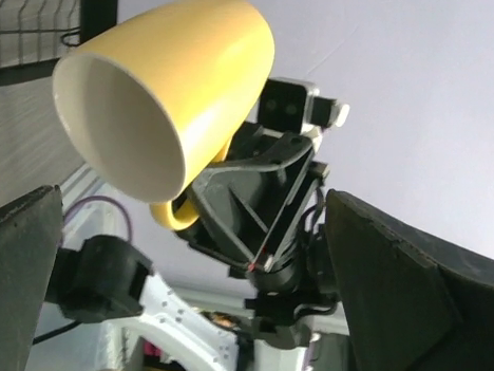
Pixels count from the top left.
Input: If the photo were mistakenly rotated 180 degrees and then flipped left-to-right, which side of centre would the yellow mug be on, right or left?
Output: left
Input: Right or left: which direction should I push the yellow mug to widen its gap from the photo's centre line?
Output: left
